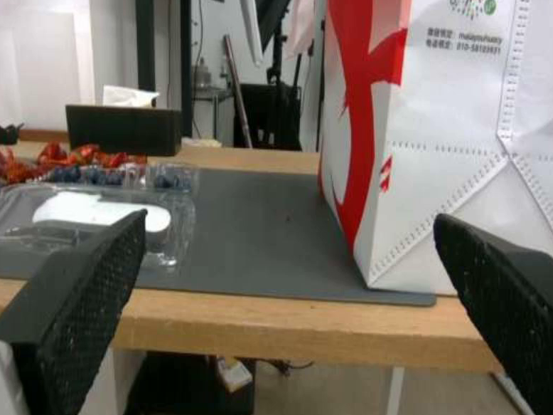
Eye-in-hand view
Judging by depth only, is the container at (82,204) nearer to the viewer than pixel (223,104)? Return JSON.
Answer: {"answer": true}
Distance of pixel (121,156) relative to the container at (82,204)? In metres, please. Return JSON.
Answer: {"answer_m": 0.26}
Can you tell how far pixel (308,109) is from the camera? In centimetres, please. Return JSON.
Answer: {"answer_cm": 274}
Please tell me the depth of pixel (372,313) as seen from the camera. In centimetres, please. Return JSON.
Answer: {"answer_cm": 26}
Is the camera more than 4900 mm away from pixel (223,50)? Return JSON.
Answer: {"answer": false}
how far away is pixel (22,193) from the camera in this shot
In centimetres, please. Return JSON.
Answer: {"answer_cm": 35}
